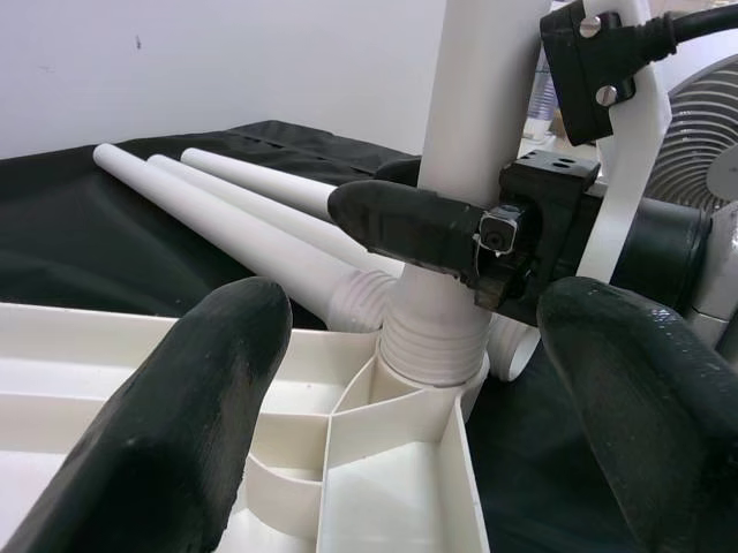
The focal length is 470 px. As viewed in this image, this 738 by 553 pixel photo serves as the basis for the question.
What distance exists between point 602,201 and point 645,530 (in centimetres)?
10.0

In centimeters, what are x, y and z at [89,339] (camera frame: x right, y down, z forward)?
(-14.0, 3.1, 22.8)

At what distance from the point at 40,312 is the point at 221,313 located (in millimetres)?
203

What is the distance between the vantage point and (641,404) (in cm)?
6.7

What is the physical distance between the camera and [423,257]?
170 millimetres

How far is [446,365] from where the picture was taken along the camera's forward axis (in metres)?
0.202

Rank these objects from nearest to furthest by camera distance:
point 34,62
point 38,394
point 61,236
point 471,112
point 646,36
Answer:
point 646,36, point 471,112, point 38,394, point 61,236, point 34,62

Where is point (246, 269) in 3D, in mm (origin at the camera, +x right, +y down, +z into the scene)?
(-90, -4, 326)

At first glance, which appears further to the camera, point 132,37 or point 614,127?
point 132,37

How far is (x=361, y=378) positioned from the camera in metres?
0.214

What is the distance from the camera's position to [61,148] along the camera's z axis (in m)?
0.490

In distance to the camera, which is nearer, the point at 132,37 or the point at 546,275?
the point at 546,275

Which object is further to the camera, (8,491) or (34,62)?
(34,62)

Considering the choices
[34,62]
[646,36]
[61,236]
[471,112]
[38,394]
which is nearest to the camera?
[646,36]

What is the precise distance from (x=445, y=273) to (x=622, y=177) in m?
0.065

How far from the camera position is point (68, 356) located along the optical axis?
9.00 inches

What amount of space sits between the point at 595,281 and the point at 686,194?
2.039ft

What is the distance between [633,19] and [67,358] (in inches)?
10.48

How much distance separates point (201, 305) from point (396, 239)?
10.3 cm

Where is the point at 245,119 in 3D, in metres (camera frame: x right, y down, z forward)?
(-0.200, -0.240, 0.716)

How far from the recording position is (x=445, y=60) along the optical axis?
0.515ft

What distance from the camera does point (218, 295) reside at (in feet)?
0.277

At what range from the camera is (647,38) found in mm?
117
